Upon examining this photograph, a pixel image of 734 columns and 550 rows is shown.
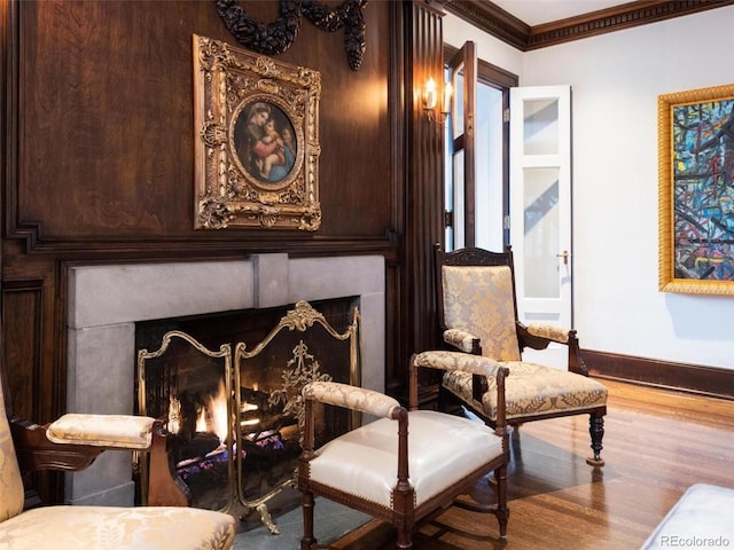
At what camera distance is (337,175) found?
2.81 meters

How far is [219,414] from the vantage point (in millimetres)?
2252

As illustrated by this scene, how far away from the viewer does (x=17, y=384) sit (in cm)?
177

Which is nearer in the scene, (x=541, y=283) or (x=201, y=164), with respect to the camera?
(x=201, y=164)

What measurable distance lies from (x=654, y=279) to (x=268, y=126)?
326 centimetres

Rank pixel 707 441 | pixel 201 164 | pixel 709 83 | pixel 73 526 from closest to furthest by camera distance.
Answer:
1. pixel 73 526
2. pixel 201 164
3. pixel 707 441
4. pixel 709 83

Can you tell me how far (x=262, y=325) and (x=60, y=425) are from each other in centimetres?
107

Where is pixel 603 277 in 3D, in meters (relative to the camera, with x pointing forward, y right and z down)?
(4.57, 1.89, 0.02)

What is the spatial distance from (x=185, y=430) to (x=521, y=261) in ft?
10.8

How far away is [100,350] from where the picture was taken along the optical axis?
189cm

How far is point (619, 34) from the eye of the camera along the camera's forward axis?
443 centimetres

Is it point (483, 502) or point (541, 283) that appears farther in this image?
point (541, 283)

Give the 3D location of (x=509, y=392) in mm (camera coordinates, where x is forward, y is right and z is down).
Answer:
(2568, 642, 528)

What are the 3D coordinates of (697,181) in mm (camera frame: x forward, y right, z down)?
(4105, 2377, -671)

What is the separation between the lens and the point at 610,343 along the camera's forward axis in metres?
4.56

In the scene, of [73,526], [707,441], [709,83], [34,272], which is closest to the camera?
[73,526]

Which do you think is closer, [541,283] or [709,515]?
[709,515]

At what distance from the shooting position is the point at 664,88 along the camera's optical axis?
4.24 metres

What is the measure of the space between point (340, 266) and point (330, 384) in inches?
34.7

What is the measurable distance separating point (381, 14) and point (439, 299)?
1.57m

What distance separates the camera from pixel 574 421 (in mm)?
3553

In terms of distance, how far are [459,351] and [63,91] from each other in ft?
6.80

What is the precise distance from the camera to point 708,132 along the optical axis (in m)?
4.05
